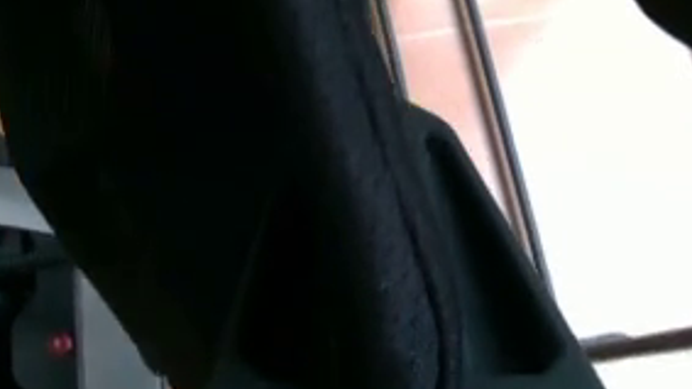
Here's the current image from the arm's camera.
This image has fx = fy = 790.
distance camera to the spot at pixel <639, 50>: 1453 mm
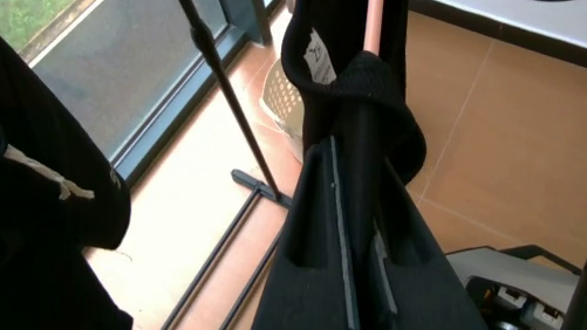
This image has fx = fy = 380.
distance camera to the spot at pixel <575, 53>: 1418 mm
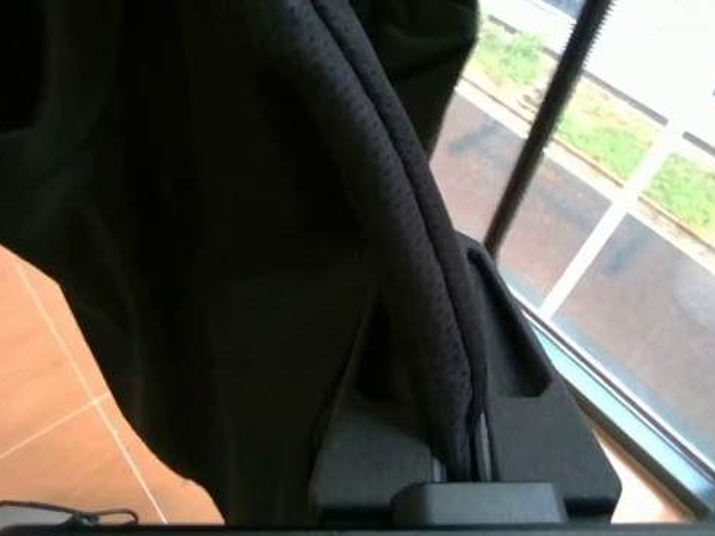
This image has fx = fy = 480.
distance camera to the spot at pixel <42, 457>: 1059 mm
